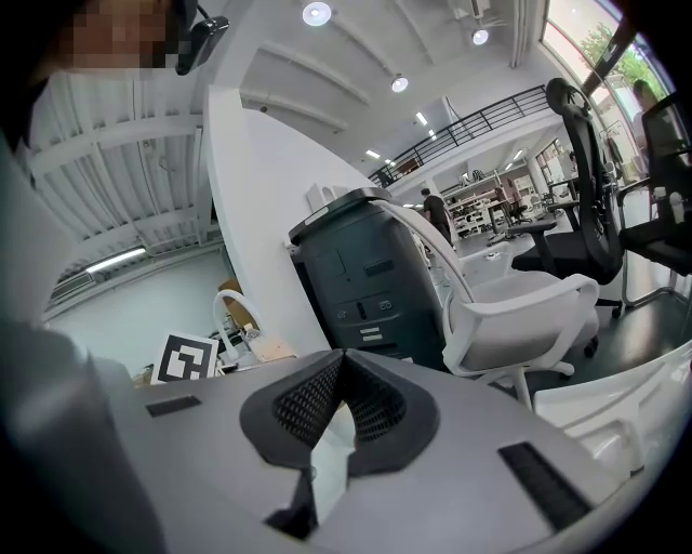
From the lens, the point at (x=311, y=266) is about 79 cm away.
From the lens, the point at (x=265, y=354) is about 23 cm away.
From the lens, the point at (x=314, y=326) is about 79 cm away.
